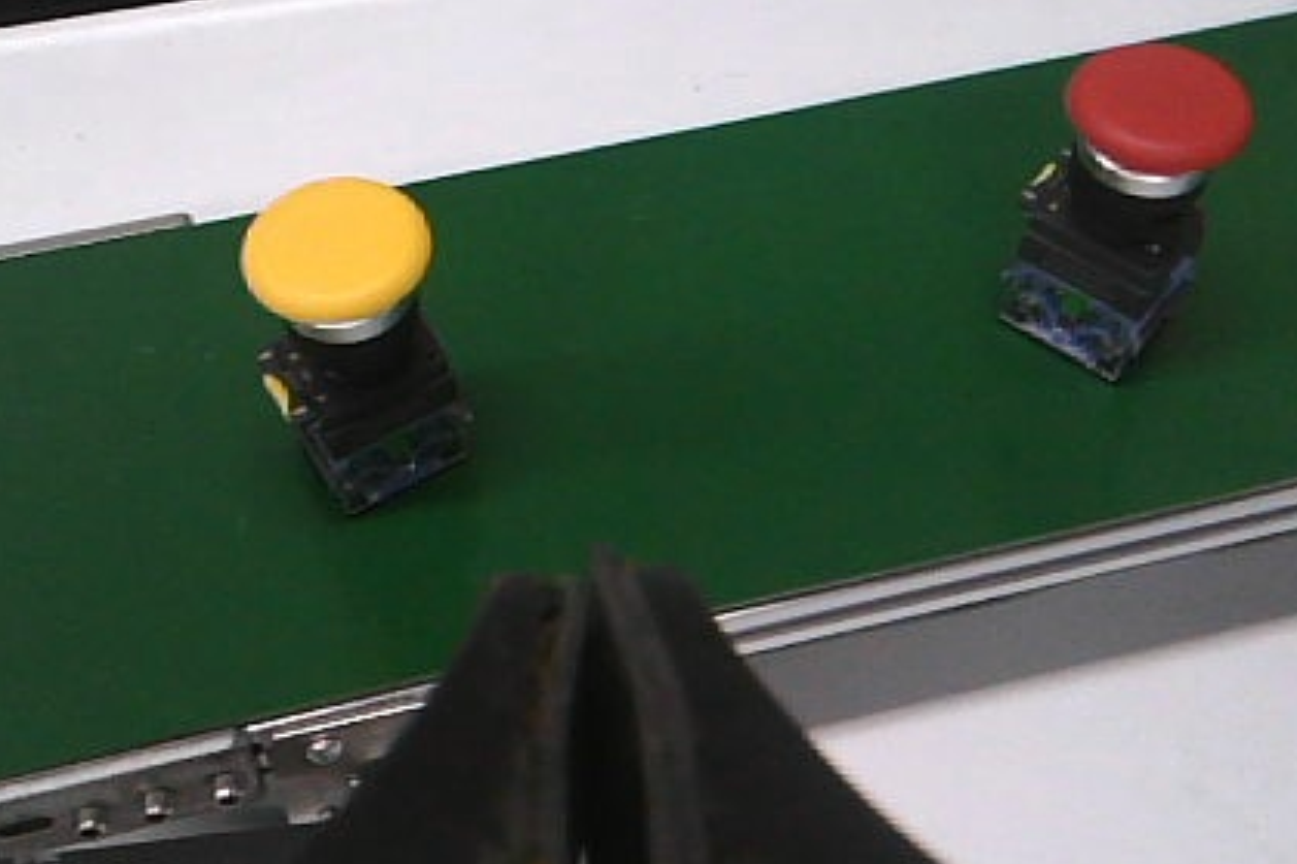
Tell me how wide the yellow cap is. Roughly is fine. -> From the image, the width of the yellow cap is estimated at 4 cm.
